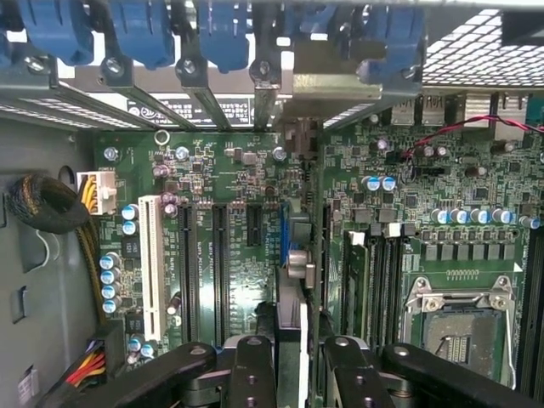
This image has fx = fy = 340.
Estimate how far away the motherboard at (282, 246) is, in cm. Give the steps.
Actual span: about 27.3 cm
Endpoints: (100, 237), (525, 259)
Span in pixels = sqrt((525 - 100)^2 + (259 - 237)^2) = 426 px
Distance = focal length * actual span / span in pixels = 340 * 27.3 / 426 = 21.8 cm
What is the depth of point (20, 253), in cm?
14.7
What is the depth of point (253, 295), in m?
0.211
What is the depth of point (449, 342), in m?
0.221
